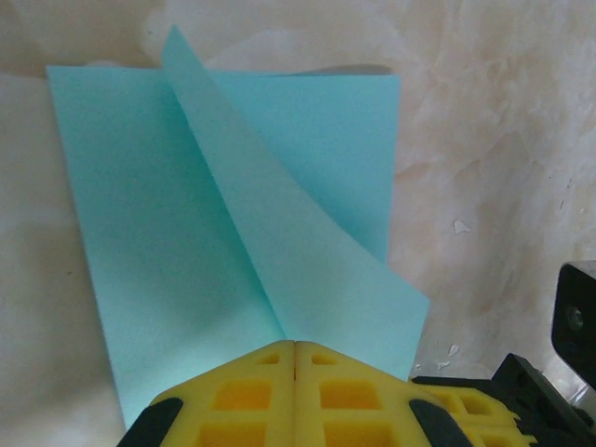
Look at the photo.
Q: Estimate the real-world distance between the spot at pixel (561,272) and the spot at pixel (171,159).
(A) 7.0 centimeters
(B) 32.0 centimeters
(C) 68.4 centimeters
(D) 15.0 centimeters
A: D
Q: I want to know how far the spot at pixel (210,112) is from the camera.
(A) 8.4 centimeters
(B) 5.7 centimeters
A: A
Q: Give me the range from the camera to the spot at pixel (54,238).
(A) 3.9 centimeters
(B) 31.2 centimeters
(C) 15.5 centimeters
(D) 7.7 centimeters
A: D
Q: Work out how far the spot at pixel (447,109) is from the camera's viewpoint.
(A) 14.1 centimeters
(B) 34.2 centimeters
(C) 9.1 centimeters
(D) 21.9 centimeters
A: A
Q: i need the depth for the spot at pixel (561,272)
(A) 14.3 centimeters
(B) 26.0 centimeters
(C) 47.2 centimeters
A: A
